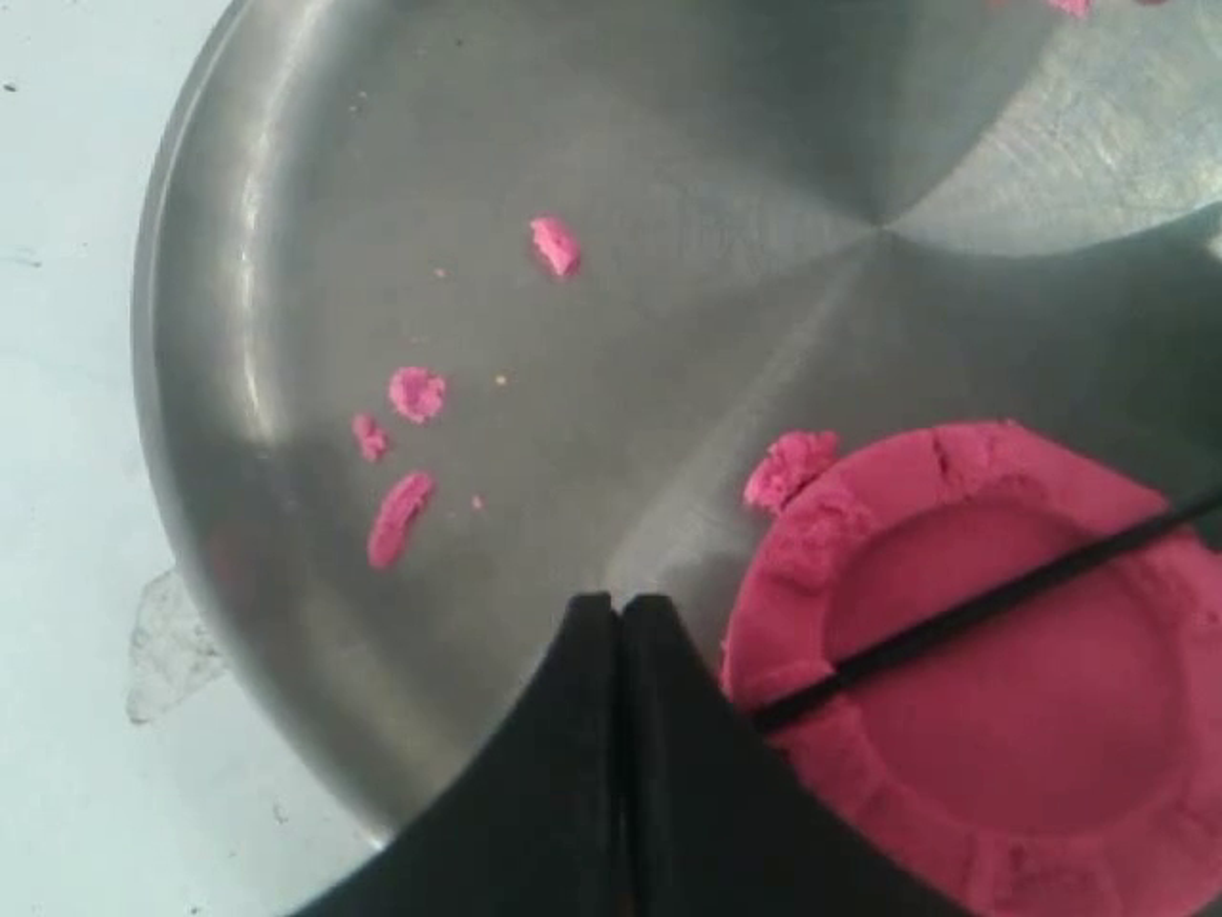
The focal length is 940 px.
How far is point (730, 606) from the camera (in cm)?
14.5
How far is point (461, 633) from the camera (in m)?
0.144
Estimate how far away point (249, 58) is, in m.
0.178
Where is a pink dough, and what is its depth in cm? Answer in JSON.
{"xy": [409, 495], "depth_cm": 15.3}
